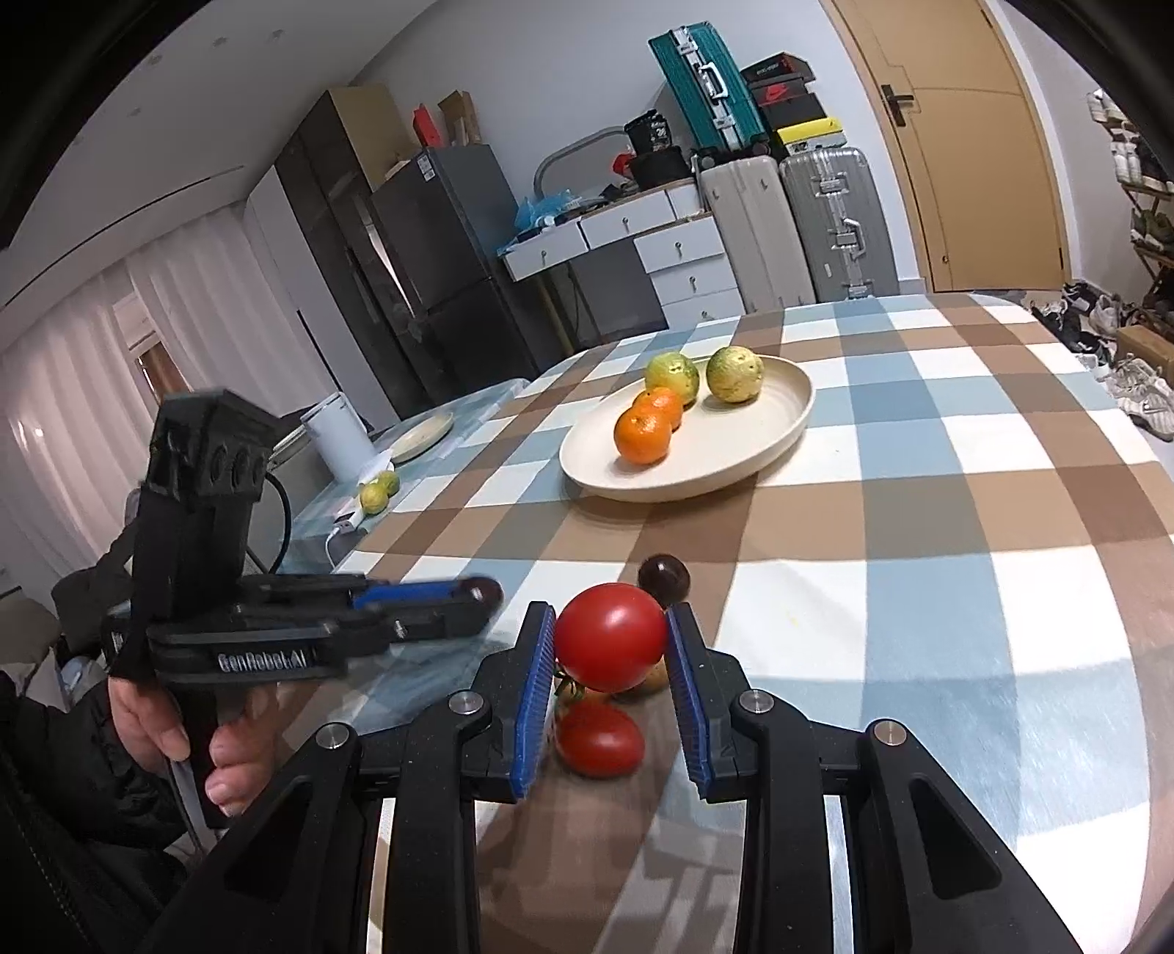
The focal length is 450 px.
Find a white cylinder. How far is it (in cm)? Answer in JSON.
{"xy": [332, 422], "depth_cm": 102.0}
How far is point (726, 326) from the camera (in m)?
0.555
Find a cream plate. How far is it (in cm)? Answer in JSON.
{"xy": [723, 445], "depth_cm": 31.2}
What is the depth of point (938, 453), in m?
0.220
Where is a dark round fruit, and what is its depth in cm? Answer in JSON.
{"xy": [662, 577], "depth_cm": 21.0}
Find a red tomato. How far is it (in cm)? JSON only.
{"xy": [613, 630], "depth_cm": 11.3}
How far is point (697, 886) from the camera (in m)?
0.107
